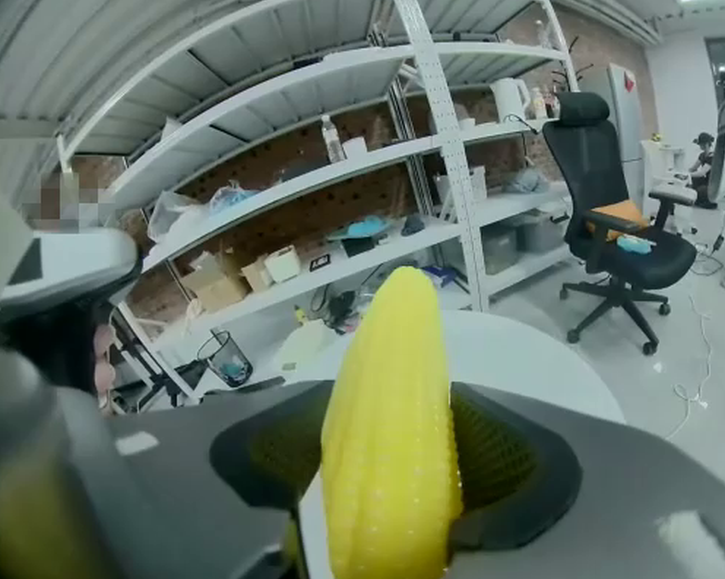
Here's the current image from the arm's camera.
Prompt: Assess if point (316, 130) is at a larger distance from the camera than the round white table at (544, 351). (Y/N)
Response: Y

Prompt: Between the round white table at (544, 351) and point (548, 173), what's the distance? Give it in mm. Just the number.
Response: 2135

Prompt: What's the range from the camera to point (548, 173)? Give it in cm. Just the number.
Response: 139.3

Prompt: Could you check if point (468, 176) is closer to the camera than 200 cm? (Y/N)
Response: Y

